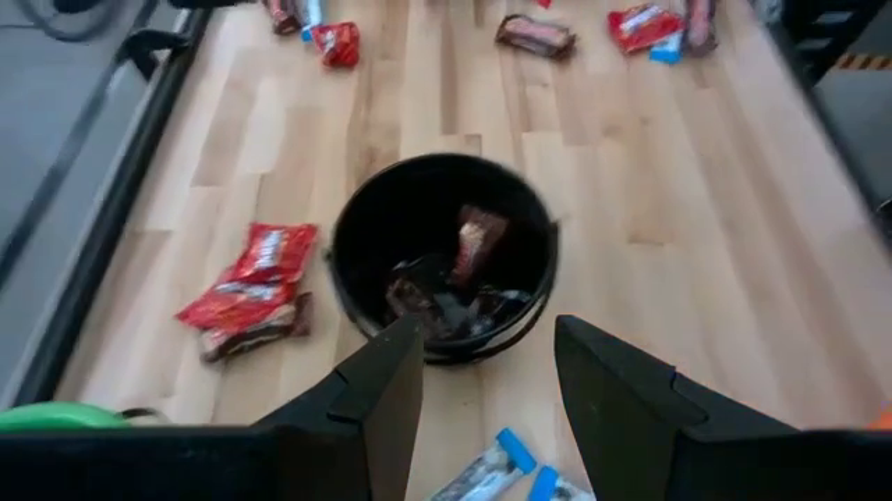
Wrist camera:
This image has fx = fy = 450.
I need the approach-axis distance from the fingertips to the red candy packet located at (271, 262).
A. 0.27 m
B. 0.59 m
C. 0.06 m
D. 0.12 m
A. 0.27 m
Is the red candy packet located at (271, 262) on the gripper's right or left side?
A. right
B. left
B. left
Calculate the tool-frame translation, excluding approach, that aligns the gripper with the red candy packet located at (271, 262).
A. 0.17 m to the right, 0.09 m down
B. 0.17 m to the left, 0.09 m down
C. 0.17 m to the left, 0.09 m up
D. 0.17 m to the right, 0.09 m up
B. 0.17 m to the left, 0.09 m down
